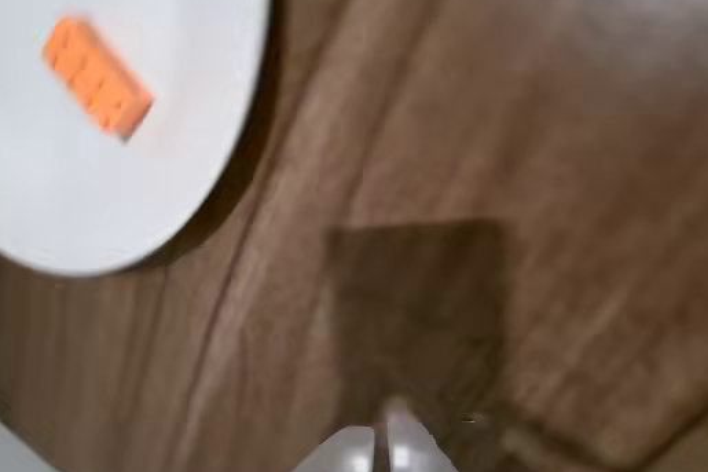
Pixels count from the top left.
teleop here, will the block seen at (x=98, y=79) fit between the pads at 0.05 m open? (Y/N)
Y
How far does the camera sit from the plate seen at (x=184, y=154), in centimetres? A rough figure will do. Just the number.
16
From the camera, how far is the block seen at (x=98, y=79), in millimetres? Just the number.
163
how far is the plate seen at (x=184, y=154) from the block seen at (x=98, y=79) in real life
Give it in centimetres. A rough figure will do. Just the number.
4
